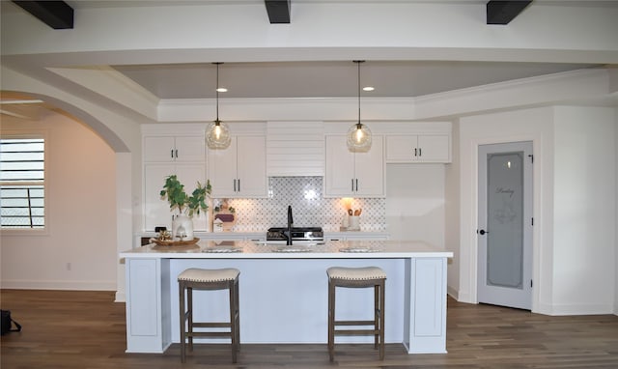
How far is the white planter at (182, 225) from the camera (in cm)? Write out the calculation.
Edges: (182, 214), (182, 240)
Actual span ≈ 25.7 cm
Span in pixels = 240 - 214 = 26 px
Focal length ≈ 380 px
Depth = focal length * actual span / span in pixels = 380 * 25.7 / 26 = 375.6 cm
